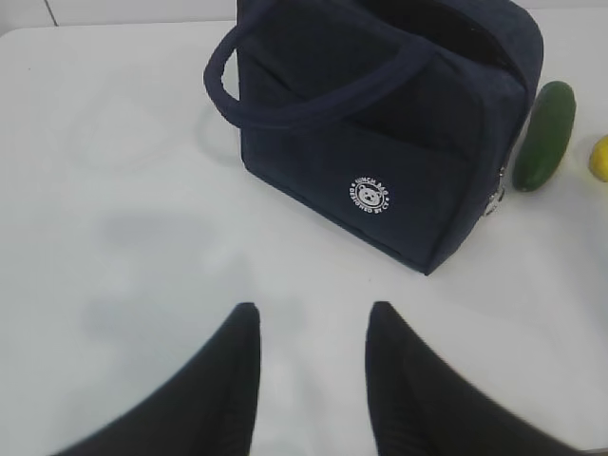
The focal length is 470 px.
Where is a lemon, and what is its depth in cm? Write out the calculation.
Position in the image: (598, 161)
Endpoints: (598, 142), (598, 179)
Apparent size = 179 - 142 = 37 px
True size ≈ 3.5 cm
Distance from the camera = focal length * true size / apparent size = 470 * 3.5 / 37 = 44.5 cm
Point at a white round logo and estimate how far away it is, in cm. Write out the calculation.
Position in the image: (368, 194)
Endpoints: (355, 180), (384, 210)
Apparent size = sqrt((384 - 355)^2 + (210 - 180)^2) = 42 px
True size ≈ 3.2 cm
Distance from the camera = focal length * true size / apparent size = 470 * 3.2 / 42 = 35.8 cm
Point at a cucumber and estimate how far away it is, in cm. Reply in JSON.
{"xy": [552, 119], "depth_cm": 44.6}
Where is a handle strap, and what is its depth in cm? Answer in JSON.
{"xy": [313, 113], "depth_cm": 26.1}
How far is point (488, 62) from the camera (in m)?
0.30
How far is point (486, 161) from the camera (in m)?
0.30
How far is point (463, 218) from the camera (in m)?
0.34
